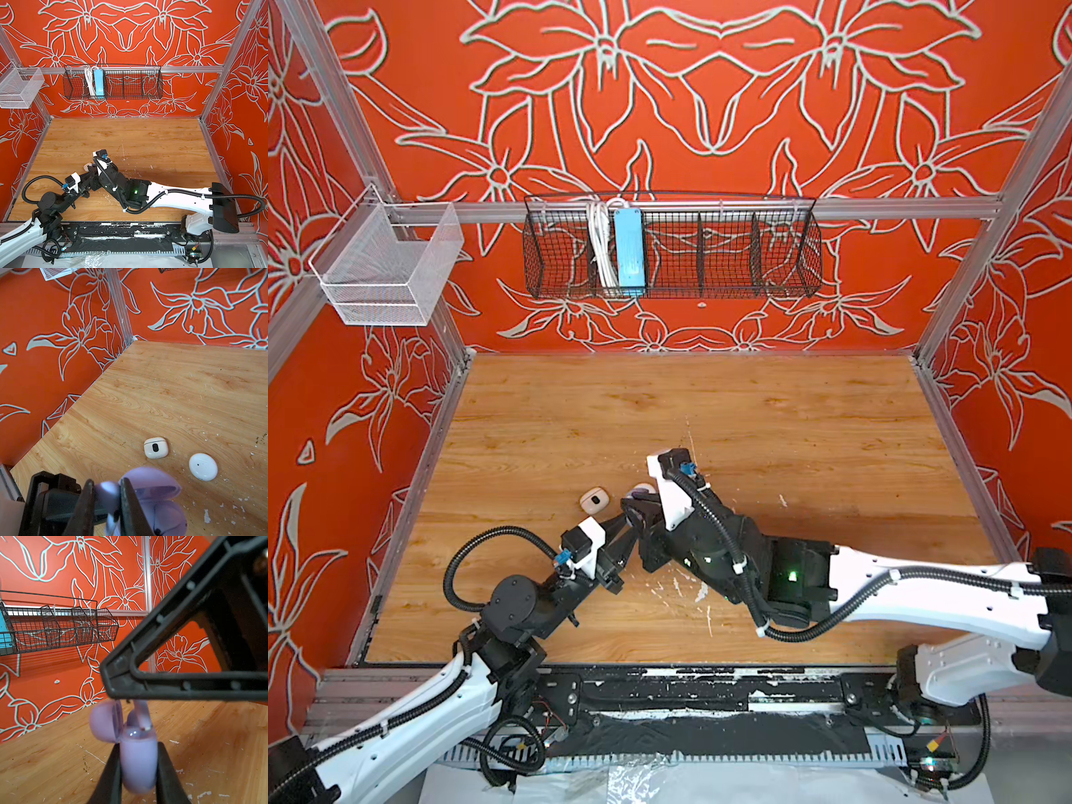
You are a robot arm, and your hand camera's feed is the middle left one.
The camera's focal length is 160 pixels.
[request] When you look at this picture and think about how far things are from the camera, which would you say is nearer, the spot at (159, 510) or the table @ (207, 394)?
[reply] spot at (159, 510)
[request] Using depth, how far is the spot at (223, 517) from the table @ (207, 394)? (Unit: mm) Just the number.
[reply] 271
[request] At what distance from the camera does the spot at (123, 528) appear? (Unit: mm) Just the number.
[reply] 79
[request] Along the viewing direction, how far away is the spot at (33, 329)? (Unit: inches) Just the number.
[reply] 17.9
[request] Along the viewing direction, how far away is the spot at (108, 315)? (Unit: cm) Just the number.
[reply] 69.2
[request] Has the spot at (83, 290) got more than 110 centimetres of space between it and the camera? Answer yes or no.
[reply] No
